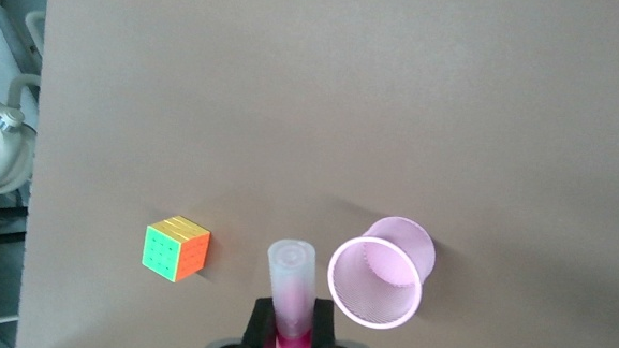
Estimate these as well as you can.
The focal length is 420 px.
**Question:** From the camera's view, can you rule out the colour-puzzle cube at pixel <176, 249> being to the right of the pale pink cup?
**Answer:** Yes.

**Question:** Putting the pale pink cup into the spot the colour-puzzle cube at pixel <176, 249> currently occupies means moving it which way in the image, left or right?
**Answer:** Left.

